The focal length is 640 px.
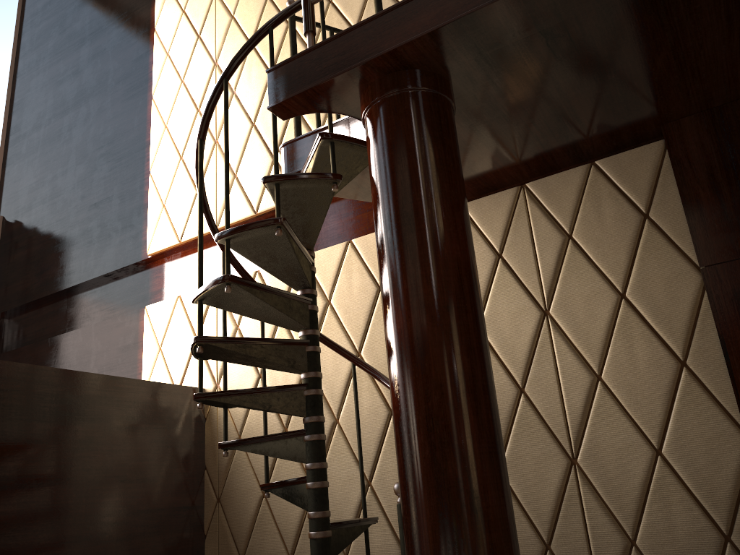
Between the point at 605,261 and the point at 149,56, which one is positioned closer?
the point at 605,261

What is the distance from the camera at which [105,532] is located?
9.13 ft

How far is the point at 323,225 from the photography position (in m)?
3.47

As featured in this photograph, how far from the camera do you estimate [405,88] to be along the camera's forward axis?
2073 millimetres

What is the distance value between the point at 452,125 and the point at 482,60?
0.23m

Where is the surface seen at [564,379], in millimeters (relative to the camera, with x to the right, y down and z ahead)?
(761, 400, 2505)

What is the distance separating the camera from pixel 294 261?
240cm

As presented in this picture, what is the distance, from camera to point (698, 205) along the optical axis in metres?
2.40

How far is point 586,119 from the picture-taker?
2471 mm

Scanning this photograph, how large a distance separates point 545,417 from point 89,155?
3817 mm

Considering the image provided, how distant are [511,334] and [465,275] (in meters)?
0.86

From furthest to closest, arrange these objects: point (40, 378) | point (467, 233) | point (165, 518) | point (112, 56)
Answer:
point (112, 56) → point (165, 518) → point (40, 378) → point (467, 233)

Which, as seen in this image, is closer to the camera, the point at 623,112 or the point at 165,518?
the point at 623,112

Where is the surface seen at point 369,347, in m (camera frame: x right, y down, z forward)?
(0.00, 0.33, 3.01)

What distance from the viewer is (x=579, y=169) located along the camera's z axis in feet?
8.82

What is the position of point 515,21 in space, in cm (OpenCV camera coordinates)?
(44, -77, 192)

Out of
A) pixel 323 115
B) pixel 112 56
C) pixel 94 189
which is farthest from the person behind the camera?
pixel 112 56

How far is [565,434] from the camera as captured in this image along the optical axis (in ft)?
8.06

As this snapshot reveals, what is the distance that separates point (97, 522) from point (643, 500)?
2.22m

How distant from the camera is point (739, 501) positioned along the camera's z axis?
6.97ft

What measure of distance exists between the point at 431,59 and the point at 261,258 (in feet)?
3.06

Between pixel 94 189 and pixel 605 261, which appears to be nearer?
pixel 605 261

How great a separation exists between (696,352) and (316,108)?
5.28 feet
